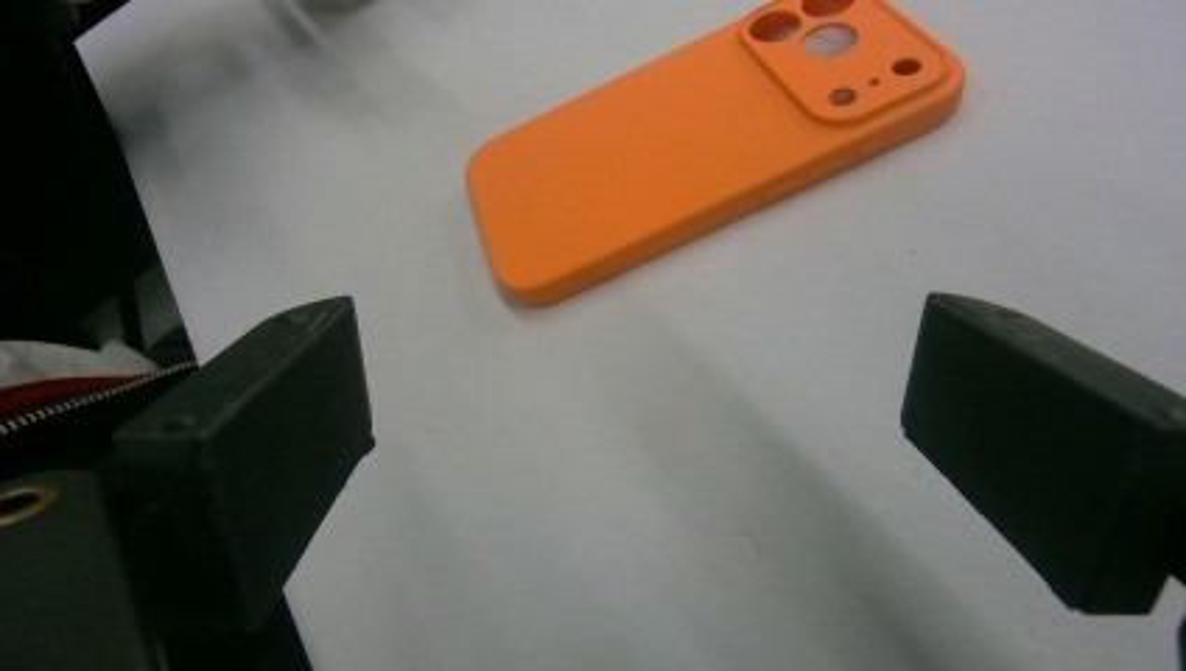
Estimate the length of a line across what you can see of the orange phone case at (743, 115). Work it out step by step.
True size ≈ 14.8 cm
Opposite edges: (484, 235), (923, 33)
Size in pixels = sqrt((923 - 484)^2 + (235 - 33)^2) = 483 px
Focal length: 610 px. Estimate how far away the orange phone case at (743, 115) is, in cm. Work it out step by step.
Depth = focal length * true size / size in pixels = 610 * 14.8 / 483 = 18.7 cm
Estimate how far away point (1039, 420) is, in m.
0.07
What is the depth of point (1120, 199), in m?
0.15
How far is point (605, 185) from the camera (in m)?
0.19
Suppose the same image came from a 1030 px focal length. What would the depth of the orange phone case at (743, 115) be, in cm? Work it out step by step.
Depth = focal length * true size / size in pixels = 1030 * 14.8 / 483 = 31.6 cm
